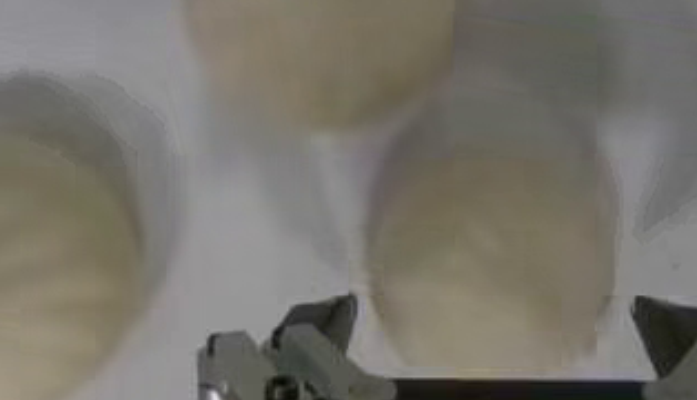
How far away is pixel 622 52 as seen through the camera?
9.34 inches

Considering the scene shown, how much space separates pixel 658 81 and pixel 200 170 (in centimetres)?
15.6

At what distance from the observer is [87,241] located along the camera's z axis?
0.763ft

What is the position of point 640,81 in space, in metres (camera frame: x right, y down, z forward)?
(0.101, -0.041, 0.238)

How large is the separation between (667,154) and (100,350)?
7.68 inches

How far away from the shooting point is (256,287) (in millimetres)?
246

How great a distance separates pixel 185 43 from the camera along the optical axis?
233 millimetres

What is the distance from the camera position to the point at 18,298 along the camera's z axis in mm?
228

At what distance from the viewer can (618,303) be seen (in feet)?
0.84

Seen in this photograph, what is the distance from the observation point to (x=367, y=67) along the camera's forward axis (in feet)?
0.75

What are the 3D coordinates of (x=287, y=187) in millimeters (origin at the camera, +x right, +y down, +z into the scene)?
(-19, -4, 242)

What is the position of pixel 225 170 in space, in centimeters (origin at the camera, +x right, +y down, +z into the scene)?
(-3.8, -1.0, 24.0)

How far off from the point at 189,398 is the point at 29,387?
0.05m

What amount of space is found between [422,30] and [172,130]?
0.277 feet

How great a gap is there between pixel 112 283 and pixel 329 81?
0.295ft

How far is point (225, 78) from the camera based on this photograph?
232mm

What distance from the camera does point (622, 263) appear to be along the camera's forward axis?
0.822 ft

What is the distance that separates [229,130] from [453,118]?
0.238 feet
